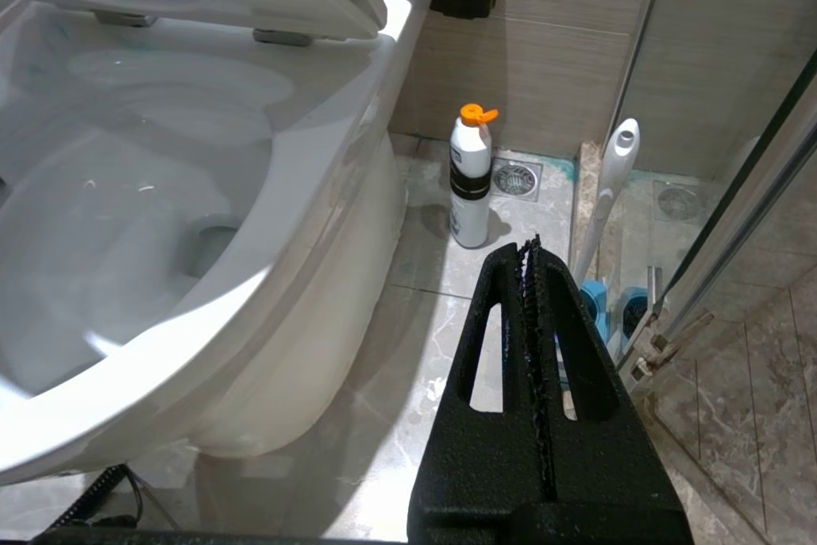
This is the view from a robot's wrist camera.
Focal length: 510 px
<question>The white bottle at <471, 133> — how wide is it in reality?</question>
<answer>Best guess: 61 millimetres.</answer>
